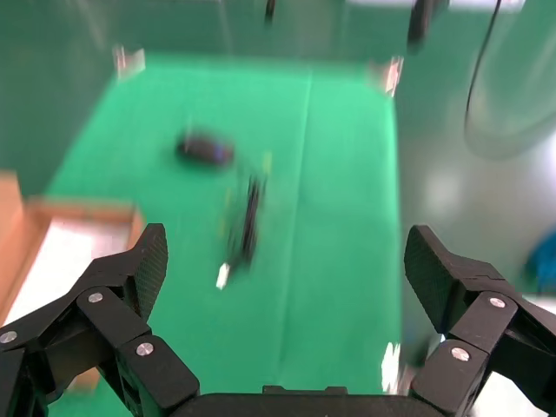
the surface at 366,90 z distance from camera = 78.8 centimeters
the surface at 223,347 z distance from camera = 48.5 centimeters
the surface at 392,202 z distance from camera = 62.1 centimeters
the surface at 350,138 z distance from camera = 70.8 centimeters
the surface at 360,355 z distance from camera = 47.9 centimeters
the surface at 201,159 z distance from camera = 66.6 centimeters
